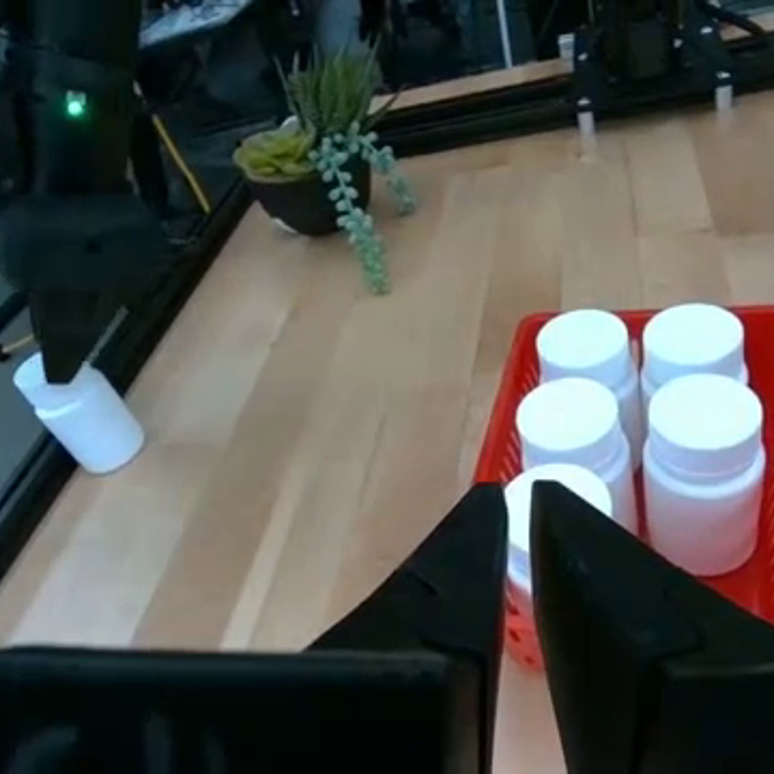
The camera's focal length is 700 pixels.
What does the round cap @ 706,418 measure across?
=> about 3.4 centimetres
